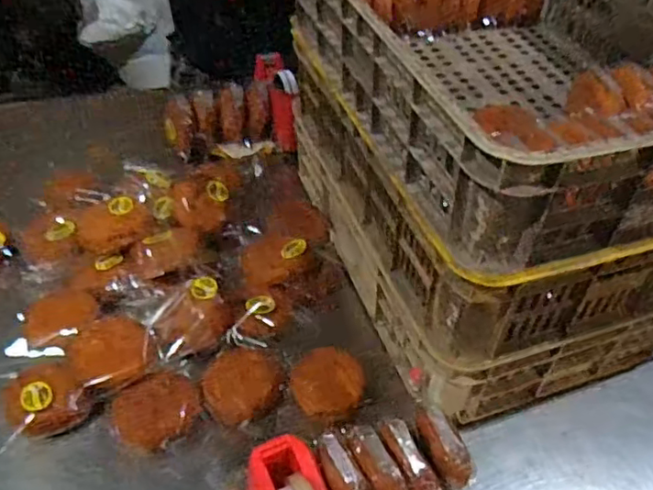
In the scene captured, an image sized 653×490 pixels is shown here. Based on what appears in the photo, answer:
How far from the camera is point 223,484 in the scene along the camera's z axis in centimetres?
65.5

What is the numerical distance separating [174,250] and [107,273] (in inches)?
3.82

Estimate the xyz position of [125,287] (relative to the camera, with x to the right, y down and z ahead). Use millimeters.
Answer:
(-269, 59, 823)

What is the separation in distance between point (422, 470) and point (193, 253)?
17.13 inches

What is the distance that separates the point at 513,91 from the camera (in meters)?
0.807

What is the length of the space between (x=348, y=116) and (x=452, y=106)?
27.3 centimetres

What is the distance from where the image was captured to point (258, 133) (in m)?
1.117

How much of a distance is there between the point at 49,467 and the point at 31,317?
0.675 feet

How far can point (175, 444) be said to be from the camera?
2.235ft

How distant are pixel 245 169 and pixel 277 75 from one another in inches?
7.05

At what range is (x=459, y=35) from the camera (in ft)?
2.963

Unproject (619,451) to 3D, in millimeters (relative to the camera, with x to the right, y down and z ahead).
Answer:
(367, 258, 691)

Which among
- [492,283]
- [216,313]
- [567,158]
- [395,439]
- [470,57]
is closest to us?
[567,158]

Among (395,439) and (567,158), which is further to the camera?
(395,439)

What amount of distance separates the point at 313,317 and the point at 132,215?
291mm

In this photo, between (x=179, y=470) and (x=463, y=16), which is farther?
(x=463, y=16)

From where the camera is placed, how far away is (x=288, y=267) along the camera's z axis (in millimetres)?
854

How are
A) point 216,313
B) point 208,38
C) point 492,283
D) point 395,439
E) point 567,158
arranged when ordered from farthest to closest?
point 208,38, point 216,313, point 395,439, point 492,283, point 567,158

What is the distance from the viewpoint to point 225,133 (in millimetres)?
1109

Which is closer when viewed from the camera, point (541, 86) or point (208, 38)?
point (541, 86)

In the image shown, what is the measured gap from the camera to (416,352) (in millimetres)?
685

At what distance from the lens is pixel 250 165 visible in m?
1.122

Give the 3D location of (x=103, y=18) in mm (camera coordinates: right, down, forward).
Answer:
(-756, -772, 2152)
